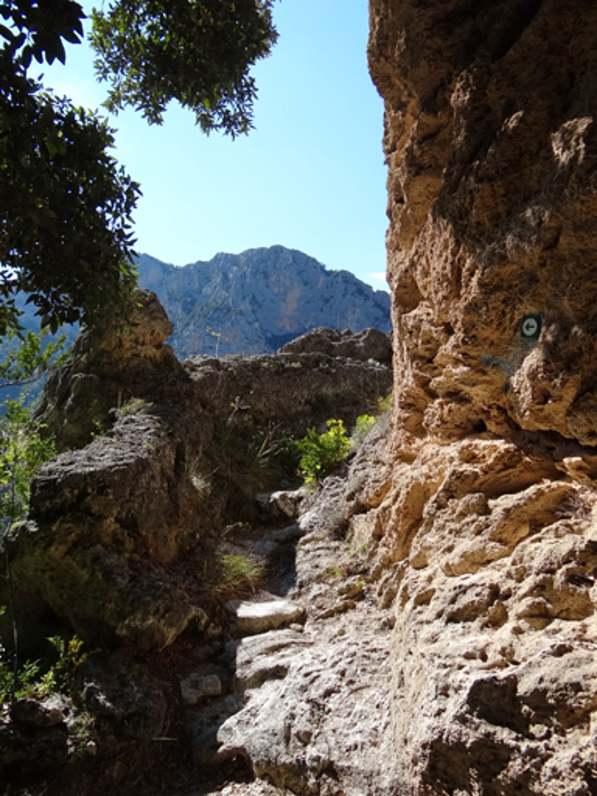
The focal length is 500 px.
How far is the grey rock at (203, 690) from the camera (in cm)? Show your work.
Opposite edges: (180, 689), (221, 689)
Physical size: about 31.1 cm
Apparent size = 221 - 180 = 41 px
Distance = focal length * physical size / apparent size = 500 * 31.1 / 41 = 379.3 cm
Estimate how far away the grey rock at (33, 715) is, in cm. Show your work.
Opposite edges: (10, 709), (63, 719)
Physical size: about 32.7 cm
Apparent size = sqrt((63 - 10)^2 + (719 - 709)^2) = 54 px
Distance = focal length * physical size / apparent size = 500 * 32.7 / 54 = 302.8 cm
